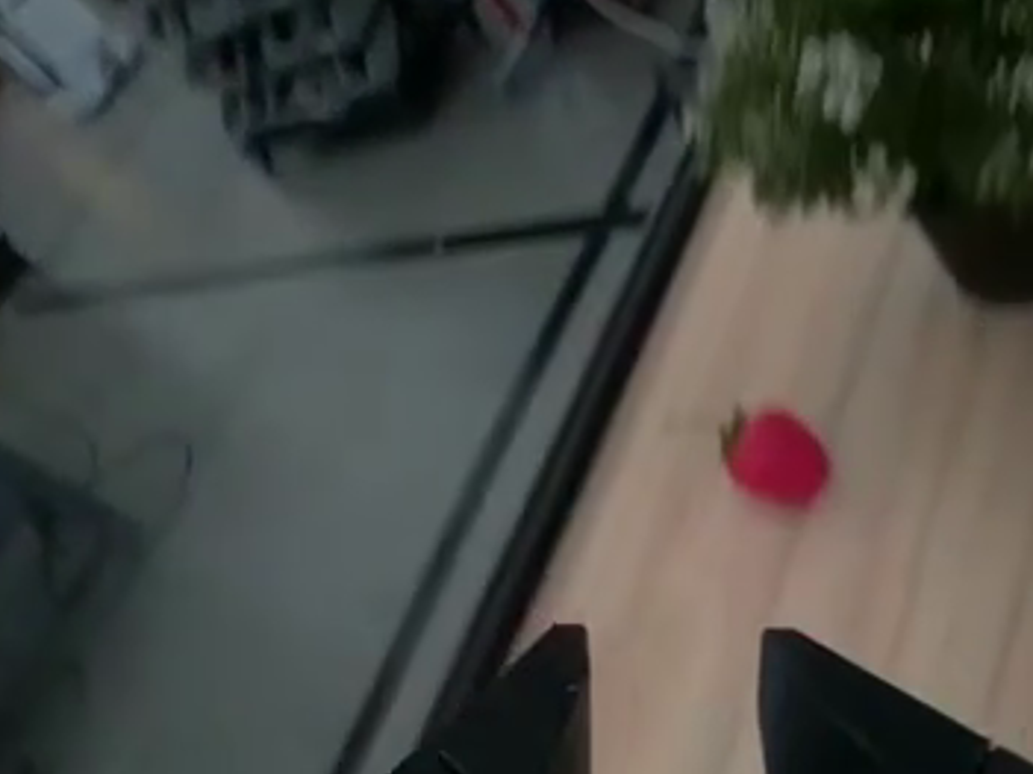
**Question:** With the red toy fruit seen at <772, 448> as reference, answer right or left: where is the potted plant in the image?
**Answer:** right

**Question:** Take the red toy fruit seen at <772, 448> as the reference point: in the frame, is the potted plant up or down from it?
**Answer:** up

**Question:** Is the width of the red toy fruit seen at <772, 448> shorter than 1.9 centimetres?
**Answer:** no

